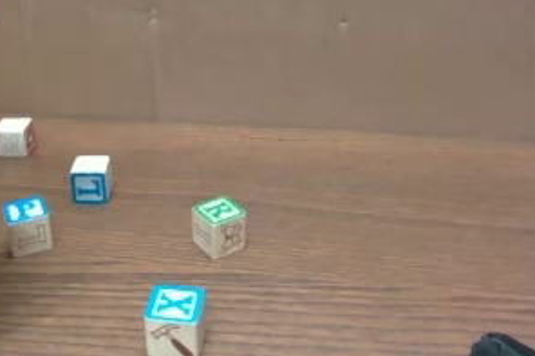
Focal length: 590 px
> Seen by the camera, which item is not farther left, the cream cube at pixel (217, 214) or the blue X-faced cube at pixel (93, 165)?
the cream cube
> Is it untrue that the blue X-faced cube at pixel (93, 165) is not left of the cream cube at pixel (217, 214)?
yes
